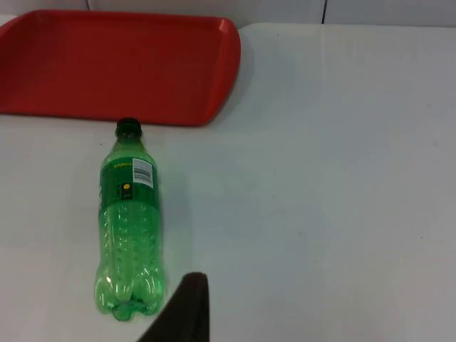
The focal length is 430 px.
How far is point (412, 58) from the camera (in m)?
0.664
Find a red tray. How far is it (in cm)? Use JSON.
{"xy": [164, 69], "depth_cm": 65.3}
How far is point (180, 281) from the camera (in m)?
0.432
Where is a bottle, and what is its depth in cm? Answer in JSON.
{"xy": [129, 281], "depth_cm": 38.7}
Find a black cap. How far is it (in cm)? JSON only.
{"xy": [129, 126], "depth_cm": 51.7}
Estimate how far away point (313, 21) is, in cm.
72.6
